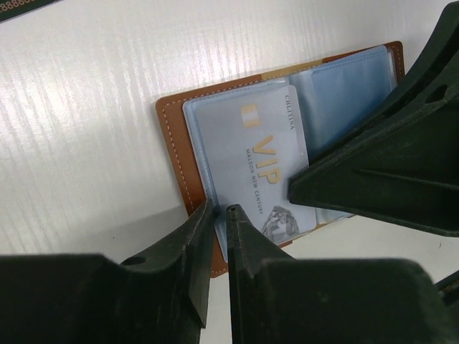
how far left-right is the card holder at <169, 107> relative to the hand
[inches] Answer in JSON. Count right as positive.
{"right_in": -1.0}
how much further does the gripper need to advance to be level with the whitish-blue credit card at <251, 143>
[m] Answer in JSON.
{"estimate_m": 0.024}
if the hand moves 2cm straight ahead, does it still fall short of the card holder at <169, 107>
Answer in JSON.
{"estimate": true}
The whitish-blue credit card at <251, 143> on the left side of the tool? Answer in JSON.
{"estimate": false}
